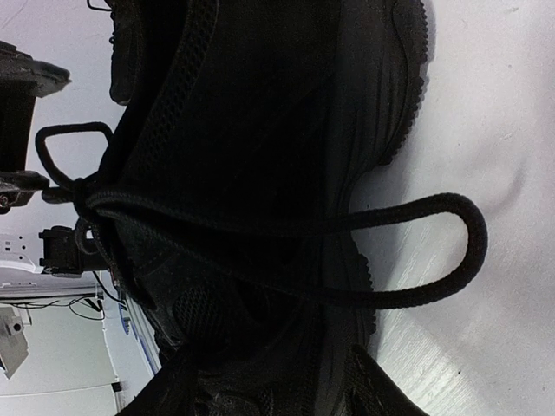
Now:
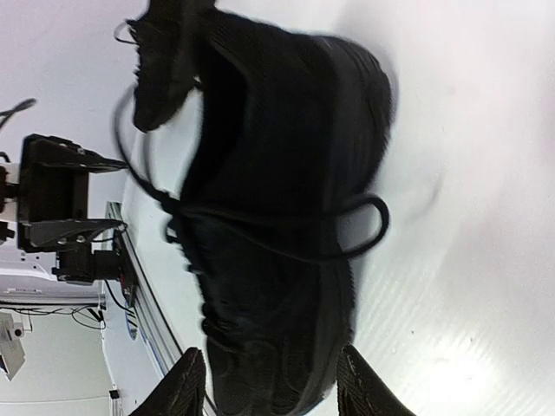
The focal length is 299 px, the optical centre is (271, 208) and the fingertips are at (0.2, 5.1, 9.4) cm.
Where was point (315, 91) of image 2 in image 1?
out of view
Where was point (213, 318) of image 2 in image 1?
[169, 354]
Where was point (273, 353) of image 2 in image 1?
[253, 408]
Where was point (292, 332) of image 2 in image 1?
[280, 385]
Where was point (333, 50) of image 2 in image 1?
out of view
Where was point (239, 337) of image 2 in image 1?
[206, 385]
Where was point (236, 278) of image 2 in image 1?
[185, 312]
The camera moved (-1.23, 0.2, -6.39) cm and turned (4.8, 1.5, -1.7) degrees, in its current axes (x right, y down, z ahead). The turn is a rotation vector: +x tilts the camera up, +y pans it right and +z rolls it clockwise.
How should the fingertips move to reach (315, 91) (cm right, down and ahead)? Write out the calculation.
In image 1: out of view, so can't triangulate
Depth ≈ 13.0 cm
Right of the camera ≈ 2.0 cm
Down from the camera ≈ -5.4 cm
From the fingertips = (right, down, depth) - fingertips = (2.0, -5.4, 13.0) - (0.2, 5.1, 9.4) = (1.8, -10.5, 3.6) cm
Between the fingers? no
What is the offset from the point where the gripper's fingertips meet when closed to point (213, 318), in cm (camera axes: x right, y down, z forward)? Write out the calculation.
In image 1: (169, 354)
Lens distortion: too large to triangulate
Depth ≈ 15.9 cm
Right of the camera ≈ -3.2 cm
Down from the camera ≈ 6.2 cm
From the fingertips = (right, down, depth) - fingertips = (-3.2, 6.2, 15.9) - (0.2, 5.1, 9.4) = (-3.4, 1.1, 6.5) cm
Between the fingers? no
